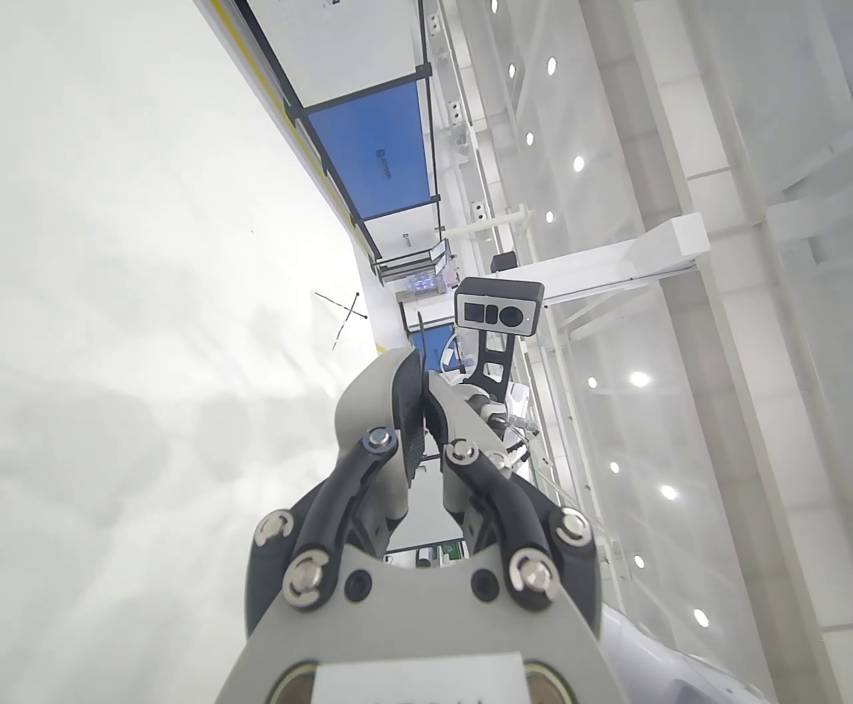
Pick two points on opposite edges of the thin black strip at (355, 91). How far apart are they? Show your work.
Physical size ≈ 88.3 cm
Edge pixels: (303, 108), (431, 69)
Size in the image = √((431 - 303)² + (108 - 69)²) = 134 px
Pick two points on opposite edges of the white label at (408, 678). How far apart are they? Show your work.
Physical size ≈ 3.7 cm
Edge pixels: (315, 678), (524, 678)
Size in the image = 524 - 315 = 209 px
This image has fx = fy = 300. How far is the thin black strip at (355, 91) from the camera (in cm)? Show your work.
Depth = focal length · physical size / size in the image = 300 · 88.3 / 134 = 197.7 cm
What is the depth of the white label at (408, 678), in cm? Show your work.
Depth = focal length · physical size / size in the image = 300 · 3.7 / 209 = 5.3 cm
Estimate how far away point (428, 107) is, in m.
2.136
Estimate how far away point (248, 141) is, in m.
0.329
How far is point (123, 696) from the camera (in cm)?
11.4
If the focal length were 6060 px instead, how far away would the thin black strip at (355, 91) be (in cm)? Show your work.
Depth = focal length · physical size / size in the image = 6060 · 88.3 / 134 = 3993.3 cm
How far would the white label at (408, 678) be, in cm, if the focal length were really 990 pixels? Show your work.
Depth = focal length · physical size / size in the image = 990 · 3.7 / 209 = 17.5 cm
